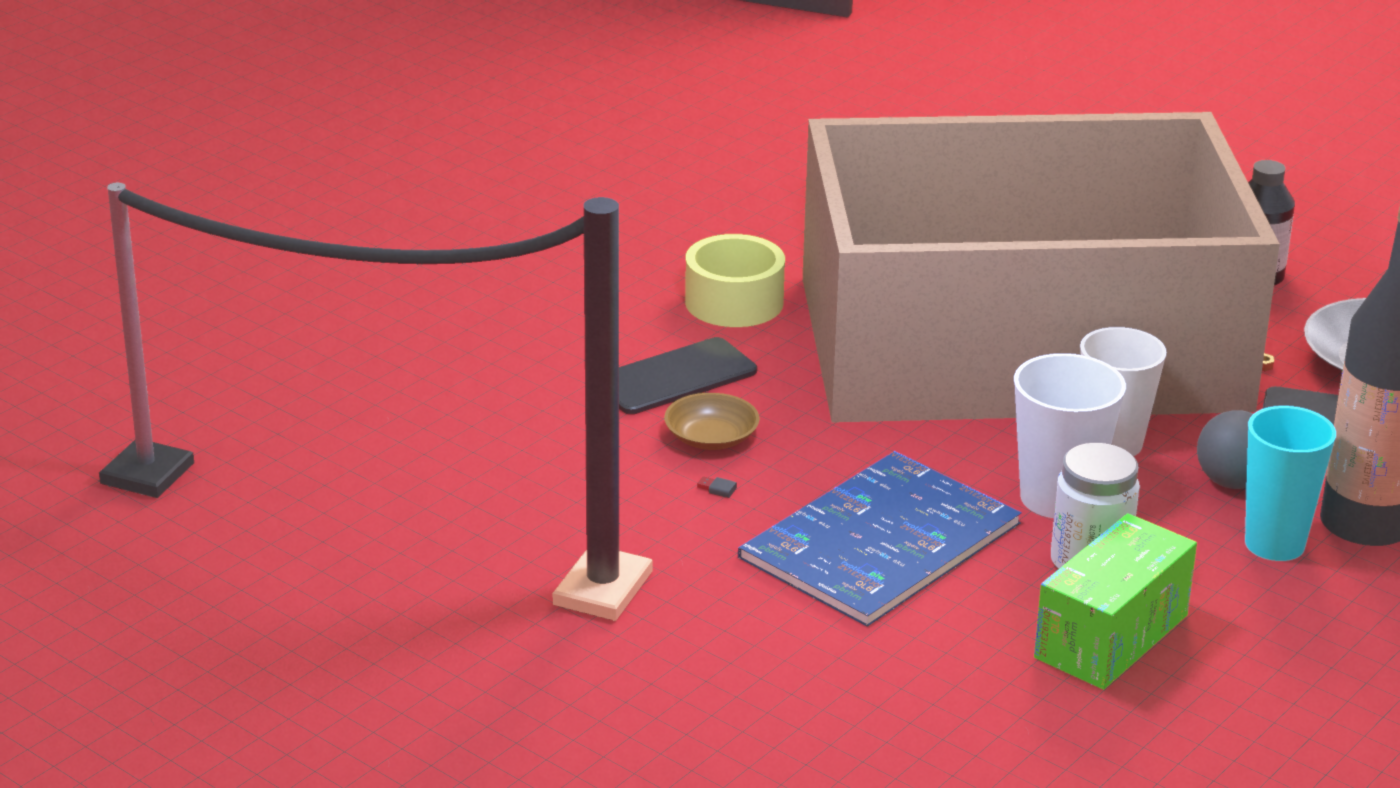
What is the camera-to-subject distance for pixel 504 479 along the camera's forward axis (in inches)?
92.12

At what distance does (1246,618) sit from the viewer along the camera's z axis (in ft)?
7.166

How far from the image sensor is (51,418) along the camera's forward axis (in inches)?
94.98

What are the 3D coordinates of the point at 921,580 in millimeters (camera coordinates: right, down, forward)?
(178, 149, 2204)

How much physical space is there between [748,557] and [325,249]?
42.4 cm

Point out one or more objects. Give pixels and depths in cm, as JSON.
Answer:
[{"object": "ball", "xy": [1225, 449], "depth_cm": 230.5}]

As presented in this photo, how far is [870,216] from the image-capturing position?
2600mm

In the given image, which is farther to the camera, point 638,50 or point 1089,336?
point 638,50

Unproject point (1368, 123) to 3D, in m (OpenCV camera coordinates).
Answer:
(0.718, -0.291, 2.956)

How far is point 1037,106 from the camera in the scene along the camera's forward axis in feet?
9.777

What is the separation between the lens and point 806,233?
259.8 centimetres

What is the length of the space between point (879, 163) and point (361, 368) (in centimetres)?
51.8

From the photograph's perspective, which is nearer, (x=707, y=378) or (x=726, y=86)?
(x=707, y=378)

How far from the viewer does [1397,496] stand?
224.9cm

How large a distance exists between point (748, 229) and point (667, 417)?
1.291ft

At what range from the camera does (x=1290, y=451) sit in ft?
7.170

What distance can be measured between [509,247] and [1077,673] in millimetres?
543

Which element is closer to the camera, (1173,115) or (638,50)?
(1173,115)
